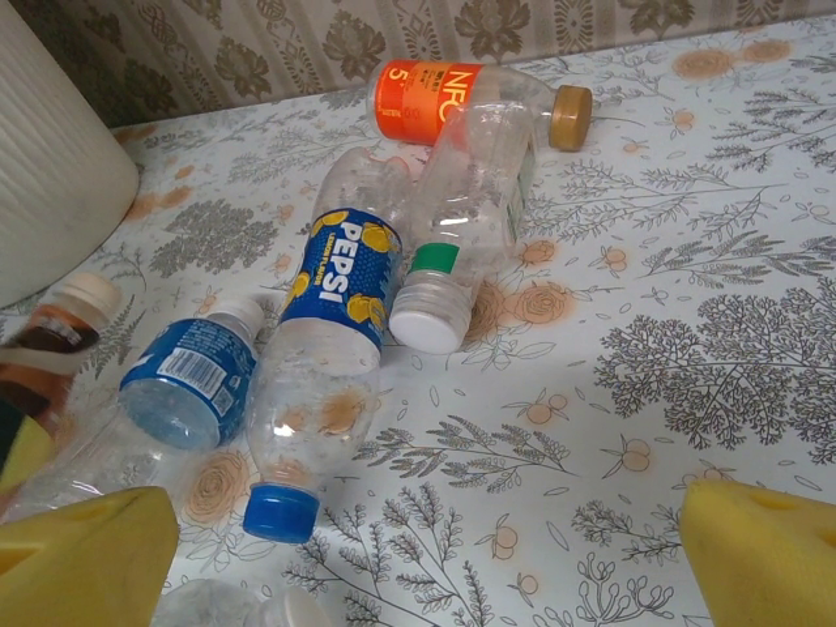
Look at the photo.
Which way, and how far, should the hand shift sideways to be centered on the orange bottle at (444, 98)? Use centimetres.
right by 1.7 cm

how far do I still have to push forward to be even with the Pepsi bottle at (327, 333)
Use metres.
0.147 m

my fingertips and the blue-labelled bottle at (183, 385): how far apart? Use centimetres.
19.6 cm

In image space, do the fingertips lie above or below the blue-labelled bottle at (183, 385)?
below

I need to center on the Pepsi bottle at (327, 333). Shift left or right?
left

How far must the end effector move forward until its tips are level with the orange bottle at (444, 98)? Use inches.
12.1 in

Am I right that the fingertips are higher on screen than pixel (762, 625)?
yes

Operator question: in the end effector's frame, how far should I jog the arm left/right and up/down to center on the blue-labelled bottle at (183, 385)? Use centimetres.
left by 11.7 cm; down by 6.6 cm

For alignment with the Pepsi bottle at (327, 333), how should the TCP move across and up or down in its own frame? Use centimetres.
left by 4.5 cm; down by 4.0 cm

